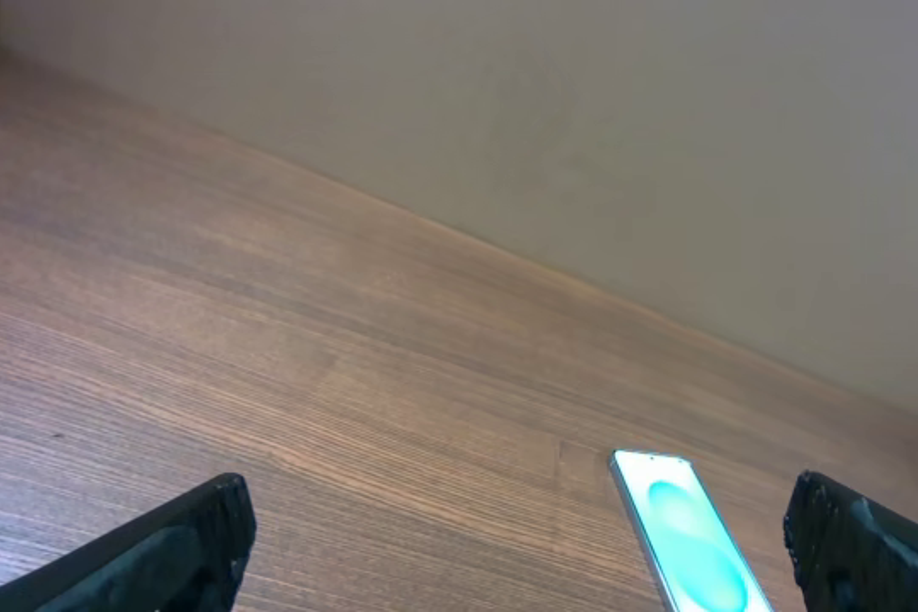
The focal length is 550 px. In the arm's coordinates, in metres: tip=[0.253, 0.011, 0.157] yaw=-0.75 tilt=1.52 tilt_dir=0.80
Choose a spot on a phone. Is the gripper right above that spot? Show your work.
Phone: at (702, 575)
Spot straight below the gripper: below the picture
Offset right in the picture ≈ 0.190 m
Offset up in the picture ≈ 0.143 m
Picture right, in the arm's axes = (cos(yaw), sin(yaw)) = (cos(-0.75), sin(-0.75)) = (0.732, -0.682)
Picture up, in the arm's axes = (-sin(yaw), cos(yaw)) = (0.682, 0.732)
Move = offset right × picture right + offset up × picture up = 0.190 × (0.732, -0.682) + 0.143 × (0.682, 0.732) = (0.237, -0.025) m
New position = tip + move = (0.253, 0.011) + (0.237, -0.025) = (0.490, -0.014) m
Distance to move = √(0.237² + (-0.025)²) = 0.238 m
Lined up (within 0.02 m)? 0.238 ≥ 0.02, so no
